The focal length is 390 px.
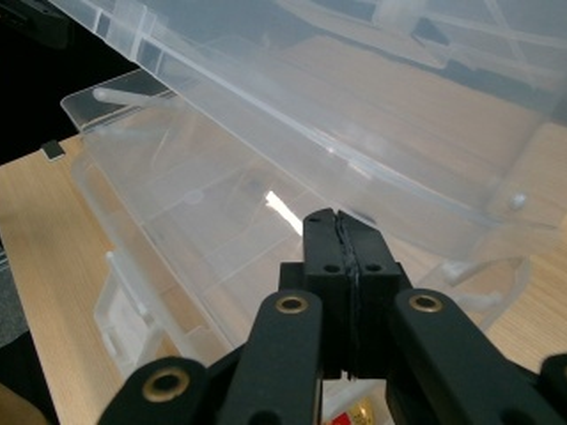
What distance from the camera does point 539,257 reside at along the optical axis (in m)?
0.327

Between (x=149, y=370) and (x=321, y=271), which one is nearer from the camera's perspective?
(x=149, y=370)

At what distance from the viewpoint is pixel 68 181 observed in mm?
490

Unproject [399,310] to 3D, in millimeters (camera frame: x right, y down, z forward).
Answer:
(21, 18, 68)

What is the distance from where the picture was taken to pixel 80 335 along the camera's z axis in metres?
0.330

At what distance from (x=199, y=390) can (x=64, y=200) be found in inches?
18.77

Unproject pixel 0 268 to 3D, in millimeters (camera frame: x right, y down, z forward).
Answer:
(-878, 174, 1240)

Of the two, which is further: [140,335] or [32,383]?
[32,383]

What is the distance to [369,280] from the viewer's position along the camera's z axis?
3.07 inches

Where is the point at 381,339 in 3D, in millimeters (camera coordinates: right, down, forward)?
(21, 26, 79)

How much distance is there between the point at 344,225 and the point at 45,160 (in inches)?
21.39

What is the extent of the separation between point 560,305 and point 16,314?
50.02 inches

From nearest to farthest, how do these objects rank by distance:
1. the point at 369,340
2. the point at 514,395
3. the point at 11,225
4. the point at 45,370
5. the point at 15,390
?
the point at 514,395 < the point at 369,340 < the point at 45,370 < the point at 15,390 < the point at 11,225

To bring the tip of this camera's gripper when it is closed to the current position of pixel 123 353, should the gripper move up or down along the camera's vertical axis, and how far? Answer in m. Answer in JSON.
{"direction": "down", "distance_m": 0.085}

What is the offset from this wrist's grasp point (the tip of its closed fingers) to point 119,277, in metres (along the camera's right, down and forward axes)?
(-0.115, 0.033, 0.130)

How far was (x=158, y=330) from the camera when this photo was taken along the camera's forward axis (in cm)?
22.4

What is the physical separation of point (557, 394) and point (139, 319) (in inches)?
9.21

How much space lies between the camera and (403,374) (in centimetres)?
7.2

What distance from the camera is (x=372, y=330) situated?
0.259 feet

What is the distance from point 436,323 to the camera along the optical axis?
0.063 m

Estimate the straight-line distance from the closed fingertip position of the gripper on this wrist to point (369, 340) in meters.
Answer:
0.038

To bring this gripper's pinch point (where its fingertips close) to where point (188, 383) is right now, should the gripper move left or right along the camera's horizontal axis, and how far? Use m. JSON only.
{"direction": "left", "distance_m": 0.028}

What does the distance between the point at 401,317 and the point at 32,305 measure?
1.276ft

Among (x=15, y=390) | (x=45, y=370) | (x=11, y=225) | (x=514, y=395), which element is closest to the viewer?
(x=514, y=395)

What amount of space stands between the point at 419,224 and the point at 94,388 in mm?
297

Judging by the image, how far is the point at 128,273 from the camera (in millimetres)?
242

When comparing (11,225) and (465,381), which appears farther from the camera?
(11,225)
